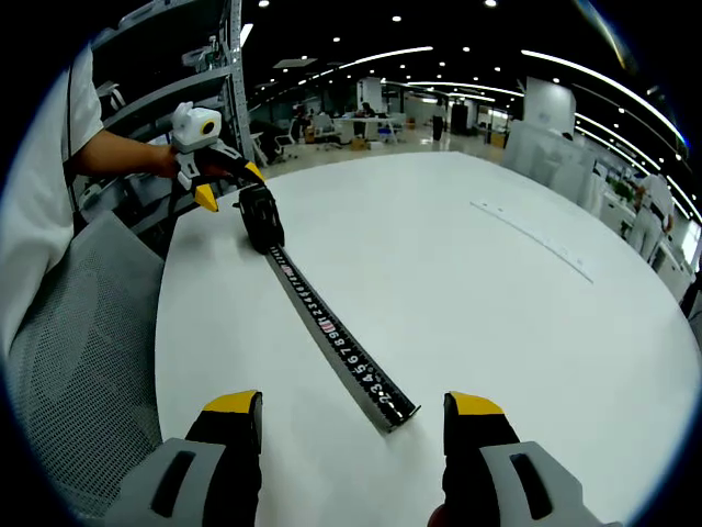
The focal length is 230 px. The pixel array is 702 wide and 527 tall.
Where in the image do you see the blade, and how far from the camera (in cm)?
(330, 328), 19.7 cm

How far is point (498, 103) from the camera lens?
359.5 cm

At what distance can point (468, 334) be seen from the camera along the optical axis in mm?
191

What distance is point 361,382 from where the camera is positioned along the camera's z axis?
0.157 metres

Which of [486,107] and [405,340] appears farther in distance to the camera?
[486,107]

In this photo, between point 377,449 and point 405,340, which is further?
point 405,340

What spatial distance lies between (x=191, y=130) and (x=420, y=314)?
1.309 ft

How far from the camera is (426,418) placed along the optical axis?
14.1 centimetres

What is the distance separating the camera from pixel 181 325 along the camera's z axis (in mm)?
207

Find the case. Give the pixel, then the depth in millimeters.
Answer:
[260,217], 286 millimeters

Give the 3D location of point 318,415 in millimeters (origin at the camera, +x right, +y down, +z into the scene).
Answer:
(-26, 100, 147)

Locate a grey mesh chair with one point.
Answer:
(82,351)

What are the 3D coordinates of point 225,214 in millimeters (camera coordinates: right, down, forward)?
(-276, -136, 431)

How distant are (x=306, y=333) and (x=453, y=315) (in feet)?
0.458

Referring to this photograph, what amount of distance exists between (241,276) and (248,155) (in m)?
0.979

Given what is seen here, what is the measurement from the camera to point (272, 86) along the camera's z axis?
4.020 m

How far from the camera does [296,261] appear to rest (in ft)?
0.918

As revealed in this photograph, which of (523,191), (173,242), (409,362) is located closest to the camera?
(409,362)

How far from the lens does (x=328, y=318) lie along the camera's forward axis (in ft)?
0.675

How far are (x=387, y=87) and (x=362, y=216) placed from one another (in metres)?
6.362
